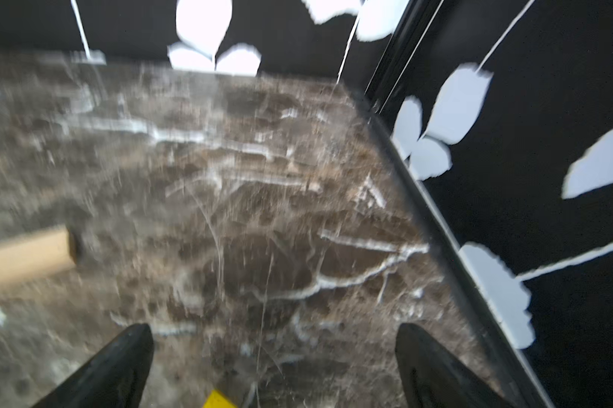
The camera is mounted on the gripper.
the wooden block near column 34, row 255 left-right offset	Left: 17.3 centimetres
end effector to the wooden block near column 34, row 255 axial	8.0 centimetres
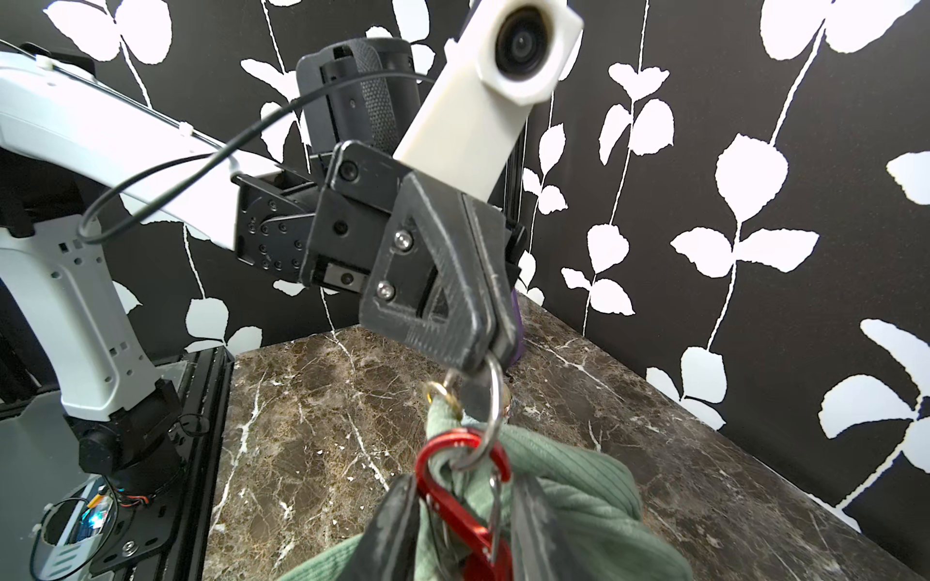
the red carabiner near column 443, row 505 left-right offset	Left: 0.5 centimetres
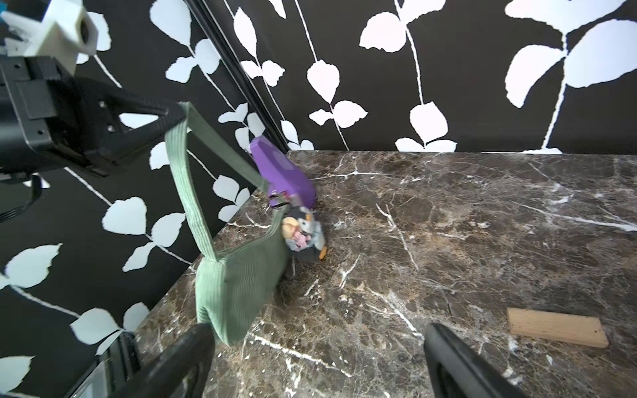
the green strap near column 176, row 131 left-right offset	Left: 13.9 centimetres
